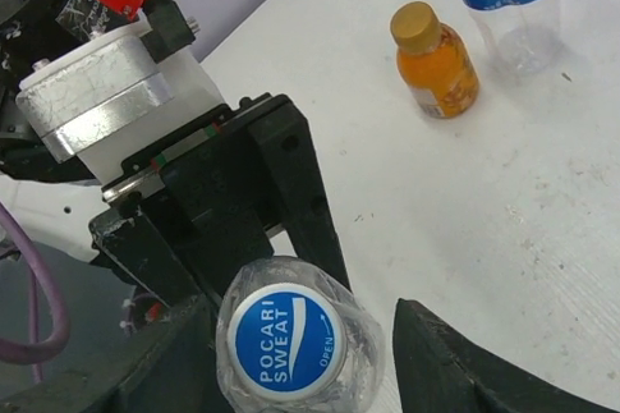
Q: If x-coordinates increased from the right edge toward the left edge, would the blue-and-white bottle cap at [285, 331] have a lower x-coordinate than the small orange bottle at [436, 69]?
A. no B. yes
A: A
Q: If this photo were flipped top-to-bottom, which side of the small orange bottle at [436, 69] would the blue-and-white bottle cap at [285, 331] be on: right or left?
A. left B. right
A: A
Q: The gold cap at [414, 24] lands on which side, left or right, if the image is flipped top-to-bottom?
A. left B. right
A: B
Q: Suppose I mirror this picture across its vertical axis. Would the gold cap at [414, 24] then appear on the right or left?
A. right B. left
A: B
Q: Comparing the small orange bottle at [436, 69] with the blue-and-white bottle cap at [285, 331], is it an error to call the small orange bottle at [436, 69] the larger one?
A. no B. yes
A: A
